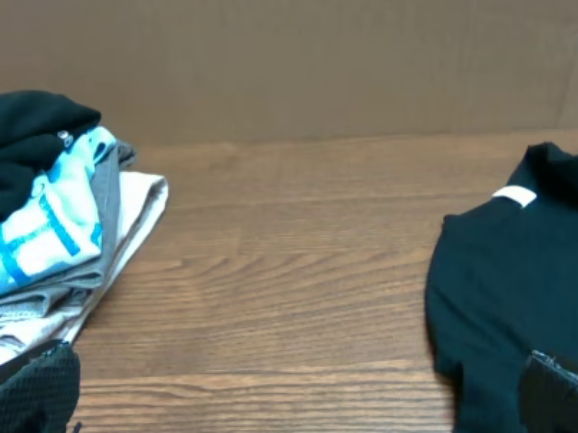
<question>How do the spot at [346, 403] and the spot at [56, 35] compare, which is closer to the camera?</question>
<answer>Closer: the spot at [346, 403]</answer>
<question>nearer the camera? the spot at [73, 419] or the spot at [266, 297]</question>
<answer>The spot at [73, 419] is nearer the lens.</answer>
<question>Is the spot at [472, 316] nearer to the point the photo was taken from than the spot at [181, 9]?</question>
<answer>yes</answer>
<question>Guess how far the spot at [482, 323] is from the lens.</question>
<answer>Estimated at 320 mm.</answer>
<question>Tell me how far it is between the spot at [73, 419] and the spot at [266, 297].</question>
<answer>Looks like 147 mm.</answer>
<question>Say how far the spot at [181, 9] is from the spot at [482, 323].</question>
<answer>Around 447 mm.</answer>
